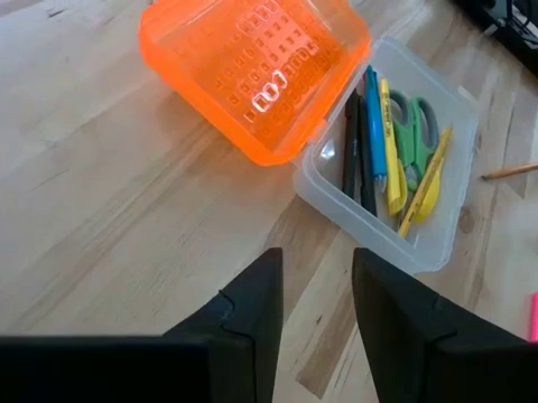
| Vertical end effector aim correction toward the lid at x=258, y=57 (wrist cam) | up |
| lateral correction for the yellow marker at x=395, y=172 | right |
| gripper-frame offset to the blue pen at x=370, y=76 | right: 6.9 centimetres, up: 5.4 centimetres, forward: 28.5 centimetres |
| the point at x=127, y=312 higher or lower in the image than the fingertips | lower |
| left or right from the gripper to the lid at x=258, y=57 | left |
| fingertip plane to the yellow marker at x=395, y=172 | 21.5 centimetres |
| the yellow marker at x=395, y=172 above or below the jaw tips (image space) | above |
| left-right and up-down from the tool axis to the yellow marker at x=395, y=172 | right: 8.2 centimetres, down: 2.6 centimetres |
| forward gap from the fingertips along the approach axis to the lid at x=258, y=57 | 24.6 centimetres |
